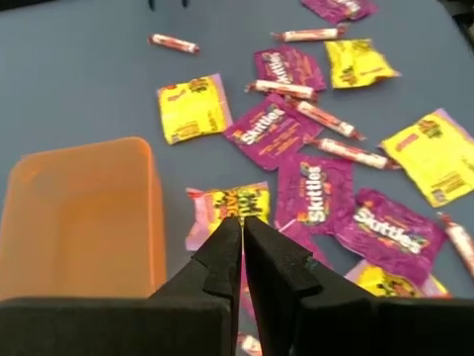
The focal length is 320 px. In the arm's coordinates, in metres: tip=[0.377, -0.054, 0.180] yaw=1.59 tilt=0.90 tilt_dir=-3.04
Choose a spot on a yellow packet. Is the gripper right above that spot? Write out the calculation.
Yellow packet: pixel (234, 206)
Where the gripper would land: (248, 319)
Error right in the image ≈ -0.007 m
Error up in the image ≈ 0.090 m
Image right, in the arm's axes = (cos(yaw), sin(yaw)) = (cos(1.59), sin(1.59)) = (-0.019, 1.000)
Image up, in the arm's axes = (-sin(yaw), cos(yaw)) = (-1.000, -0.019)
Move = error right · image right + error up · image up = -0.007 · (-0.019, 1.000) + 0.090 · (-1.000, -0.019) = (-0.090, -0.009) m
Goal = tip + move = (0.377, -0.054) + (-0.090, -0.009) = (0.287, -0.063) m
Length of the move = √((-0.090)² + (-0.009)²) = 0.090 m
Lined up (within 0.02 m)? 0.090 ≥ 0.02, so no
